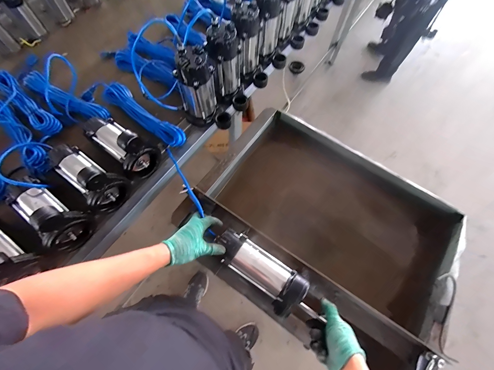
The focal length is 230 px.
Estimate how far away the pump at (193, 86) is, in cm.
73.5
